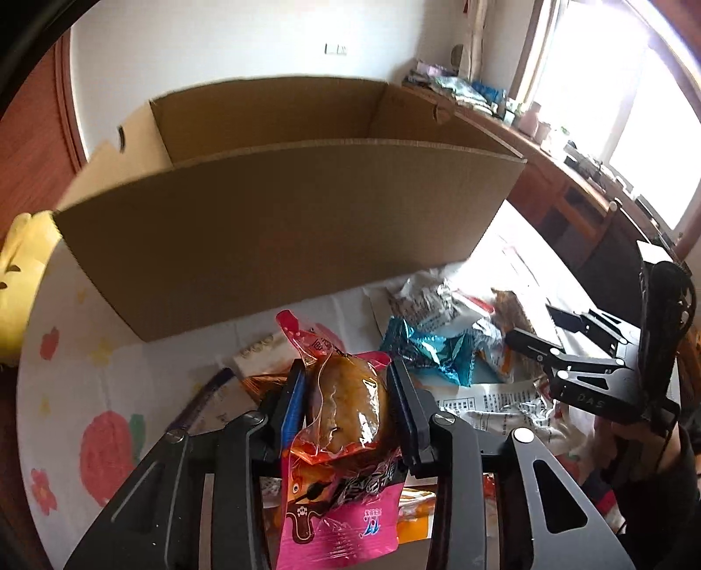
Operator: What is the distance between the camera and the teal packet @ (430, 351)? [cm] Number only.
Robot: 19.5
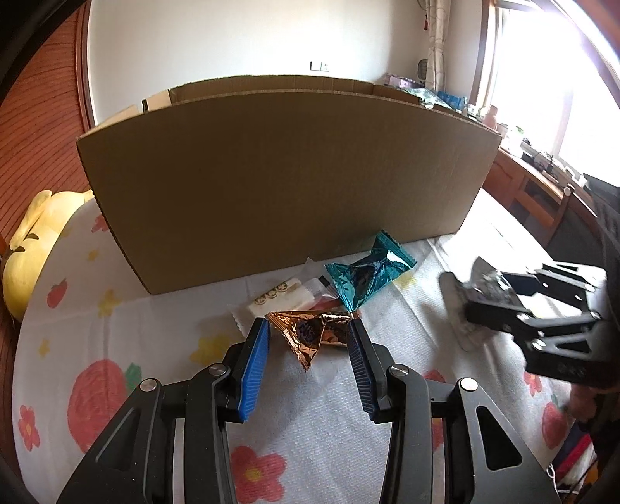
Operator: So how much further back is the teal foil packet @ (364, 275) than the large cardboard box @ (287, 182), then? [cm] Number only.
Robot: 4.0
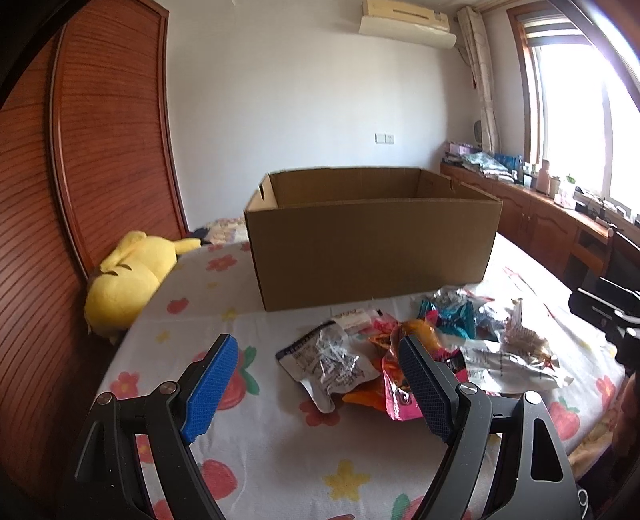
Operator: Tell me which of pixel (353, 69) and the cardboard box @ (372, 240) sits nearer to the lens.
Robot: cardboard box @ (372, 240)
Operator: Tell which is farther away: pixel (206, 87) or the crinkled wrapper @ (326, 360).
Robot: pixel (206, 87)
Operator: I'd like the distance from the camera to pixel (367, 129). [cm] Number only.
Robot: 168.1
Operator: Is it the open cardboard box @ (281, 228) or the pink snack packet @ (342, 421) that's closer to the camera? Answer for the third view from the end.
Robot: pink snack packet
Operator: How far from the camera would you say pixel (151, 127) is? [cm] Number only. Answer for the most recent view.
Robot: 70.3
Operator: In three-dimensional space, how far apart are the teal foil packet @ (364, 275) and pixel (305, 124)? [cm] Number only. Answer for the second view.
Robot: 9.7
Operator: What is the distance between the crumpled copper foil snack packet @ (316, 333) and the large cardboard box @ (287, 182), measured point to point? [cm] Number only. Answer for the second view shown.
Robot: 7.8
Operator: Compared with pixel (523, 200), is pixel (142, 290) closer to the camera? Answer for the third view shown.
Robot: Yep
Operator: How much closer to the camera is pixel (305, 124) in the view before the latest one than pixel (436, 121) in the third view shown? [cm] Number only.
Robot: 155.5
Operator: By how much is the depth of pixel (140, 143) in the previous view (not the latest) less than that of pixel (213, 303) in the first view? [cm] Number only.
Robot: 11.3
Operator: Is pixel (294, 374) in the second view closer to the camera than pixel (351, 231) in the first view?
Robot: Yep
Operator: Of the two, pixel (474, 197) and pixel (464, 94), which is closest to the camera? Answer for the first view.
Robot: pixel (474, 197)
